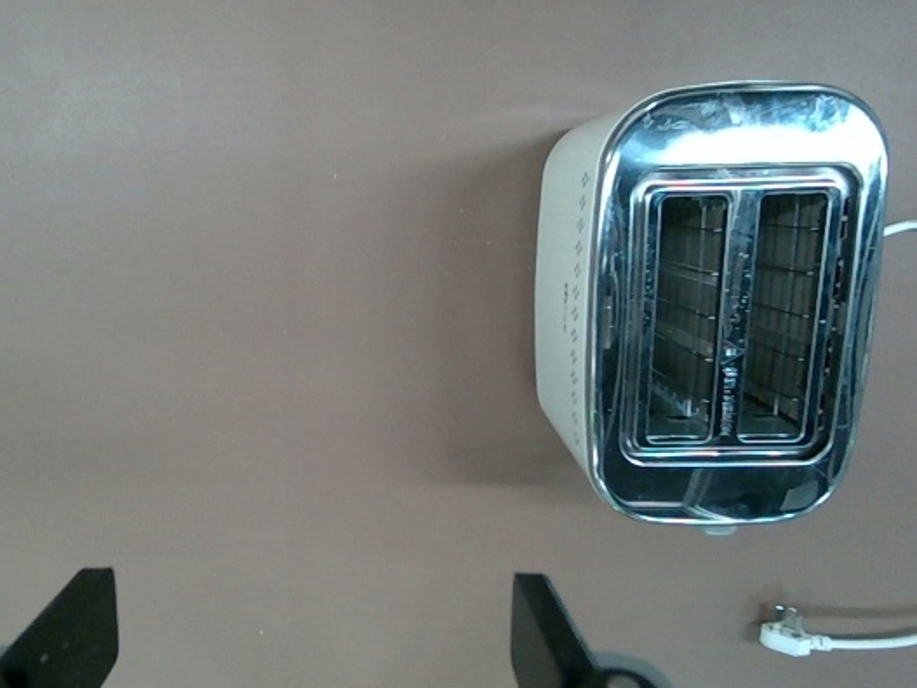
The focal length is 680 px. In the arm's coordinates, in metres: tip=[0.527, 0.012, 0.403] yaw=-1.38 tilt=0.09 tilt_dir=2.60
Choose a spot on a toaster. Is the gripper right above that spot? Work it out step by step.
Toaster: pixel (705, 274)
Spot straight below the gripper: (376, 323)
Gap right in the picture ≈ 0.200 m
Gap up in the picture ≈ 0.052 m
Picture right, in the arm's axes = (cos(yaw), sin(yaw)) = (cos(-1.38), sin(-1.38)) = (0.190, -0.982)
Picture up, in the arm's axes = (-sin(yaw), cos(yaw)) = (0.982, 0.190)
Move = gap right · picture right + gap up · picture up = 0.200 · (0.190, -0.982) + 0.052 · (0.982, 0.190) = (0.089, -0.187) m
Goal = tip + move = (0.527, 0.012) + (0.089, -0.187) = (0.616, -0.175) m
Distance to move = √(0.089² + (-0.187)²) = 0.207 m
Lined up (within 0.02 m)? 0.207 ≥ 0.02, so no
